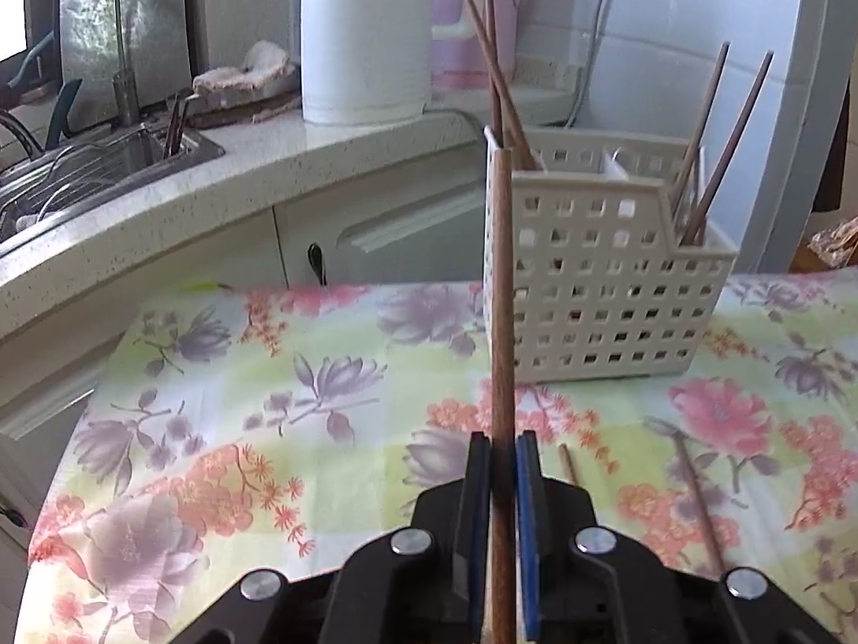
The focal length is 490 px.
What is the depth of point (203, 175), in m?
0.36
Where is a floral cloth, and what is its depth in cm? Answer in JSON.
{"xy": [249, 430], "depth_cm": 27.0}
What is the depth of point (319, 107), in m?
0.46
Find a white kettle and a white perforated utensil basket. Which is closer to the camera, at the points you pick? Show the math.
White kettle: at (367, 31), depth ~ 40.8 cm
White perforated utensil basket: at (608, 295), depth ~ 28.1 cm
Comparison: 28.1 < 40.8
Closer: white perforated utensil basket
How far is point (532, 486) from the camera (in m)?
0.09
